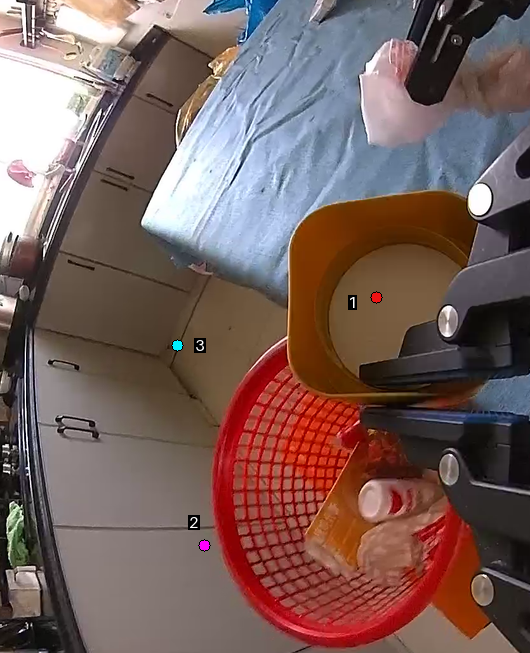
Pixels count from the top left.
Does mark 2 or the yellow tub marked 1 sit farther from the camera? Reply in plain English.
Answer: Between mark 2 and the yellow tub marked 1, the one lying at greater depth is mark 2.
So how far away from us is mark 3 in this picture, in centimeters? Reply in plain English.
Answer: Relative to the camera, mark 3 sits at a depth of 194.2 cm.
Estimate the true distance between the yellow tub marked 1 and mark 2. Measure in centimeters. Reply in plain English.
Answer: Mark 2 lies at a distance from the yellow tub marked 1 of about 86.4 cm.
